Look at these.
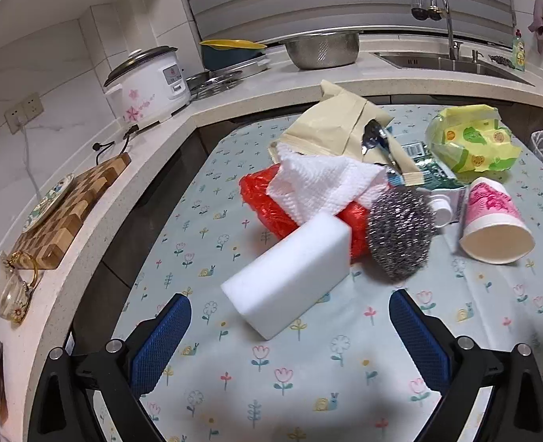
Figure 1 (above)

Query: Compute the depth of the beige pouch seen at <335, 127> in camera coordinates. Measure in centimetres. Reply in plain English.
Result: The beige pouch seen at <335, 127> sits about 22.9 centimetres away.
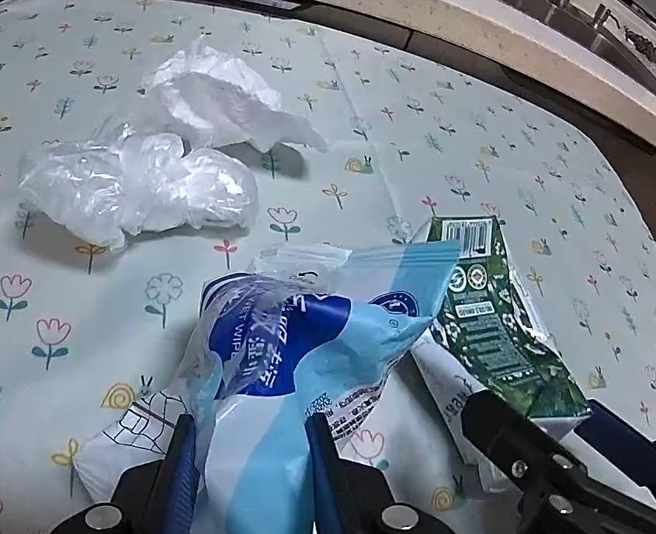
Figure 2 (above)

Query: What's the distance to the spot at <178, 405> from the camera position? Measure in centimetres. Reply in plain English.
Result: 15.2 centimetres, roughly.
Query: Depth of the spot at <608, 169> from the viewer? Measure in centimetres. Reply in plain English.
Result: The depth is 45.6 centimetres.
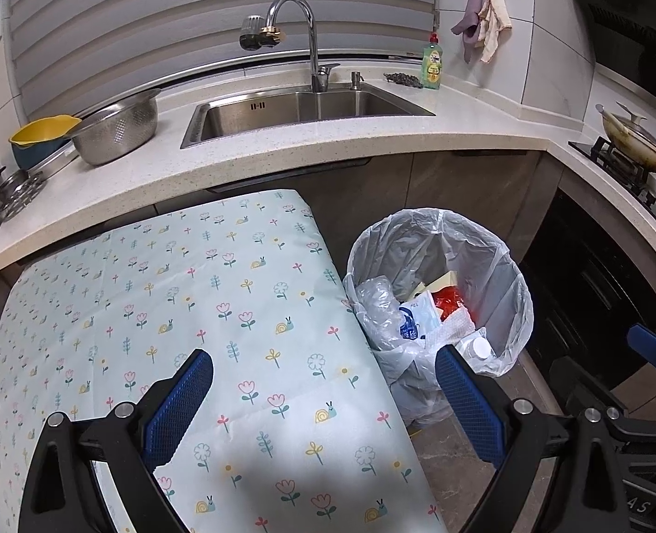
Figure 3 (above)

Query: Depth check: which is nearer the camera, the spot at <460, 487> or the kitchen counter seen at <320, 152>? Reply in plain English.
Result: The kitchen counter seen at <320, 152>, it seems.
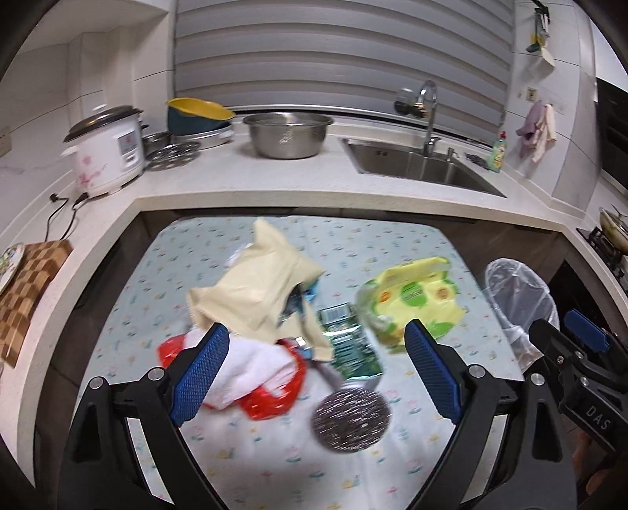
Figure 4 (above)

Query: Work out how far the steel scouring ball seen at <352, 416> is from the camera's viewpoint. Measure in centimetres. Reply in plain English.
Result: It's 18.5 centimetres away.
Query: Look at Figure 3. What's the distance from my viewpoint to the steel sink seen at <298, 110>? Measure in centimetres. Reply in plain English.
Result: That's 81.9 centimetres.
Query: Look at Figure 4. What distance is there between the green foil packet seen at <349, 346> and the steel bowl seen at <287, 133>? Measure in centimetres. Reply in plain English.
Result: 53.7 centimetres or so.
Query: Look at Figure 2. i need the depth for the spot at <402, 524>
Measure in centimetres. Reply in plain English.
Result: Roughly 7.4 centimetres.
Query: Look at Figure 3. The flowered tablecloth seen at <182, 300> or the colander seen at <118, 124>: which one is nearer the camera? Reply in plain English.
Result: I'd say the flowered tablecloth.
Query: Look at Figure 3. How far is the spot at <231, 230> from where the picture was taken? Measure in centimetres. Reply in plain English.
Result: I'd estimate 38.3 centimetres.
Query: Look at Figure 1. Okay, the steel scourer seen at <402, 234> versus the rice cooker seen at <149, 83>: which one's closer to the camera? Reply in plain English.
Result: That would be the steel scourer.
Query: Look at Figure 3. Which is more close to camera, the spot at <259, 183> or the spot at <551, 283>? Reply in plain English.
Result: Looks like the spot at <259, 183>.
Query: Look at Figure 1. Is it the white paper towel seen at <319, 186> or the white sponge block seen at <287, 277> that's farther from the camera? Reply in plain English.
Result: My answer is the white paper towel.
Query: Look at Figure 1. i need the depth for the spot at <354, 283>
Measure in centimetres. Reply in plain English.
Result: It's roughly 20.9 centimetres from the lens.
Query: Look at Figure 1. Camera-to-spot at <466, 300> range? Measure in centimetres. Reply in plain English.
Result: It's 15.4 centimetres away.
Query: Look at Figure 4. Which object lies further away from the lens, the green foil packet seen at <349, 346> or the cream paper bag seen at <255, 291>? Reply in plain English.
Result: The more distant is the green foil packet.
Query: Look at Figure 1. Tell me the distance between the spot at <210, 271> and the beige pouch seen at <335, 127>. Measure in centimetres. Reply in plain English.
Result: Around 20.8 centimetres.
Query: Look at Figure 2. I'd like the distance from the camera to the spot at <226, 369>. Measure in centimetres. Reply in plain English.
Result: About 10.5 centimetres.
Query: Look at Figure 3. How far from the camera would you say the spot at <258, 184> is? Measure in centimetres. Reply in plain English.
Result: The spot at <258, 184> sits about 45.6 centimetres away.
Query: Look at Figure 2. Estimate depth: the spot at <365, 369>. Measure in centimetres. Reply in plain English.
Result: 12.7 centimetres, roughly.
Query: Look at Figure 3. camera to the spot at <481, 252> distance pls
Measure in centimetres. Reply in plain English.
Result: Around 37.7 centimetres.
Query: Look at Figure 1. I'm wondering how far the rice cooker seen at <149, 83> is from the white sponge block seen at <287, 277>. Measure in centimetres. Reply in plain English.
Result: I'd say 65.9 centimetres.
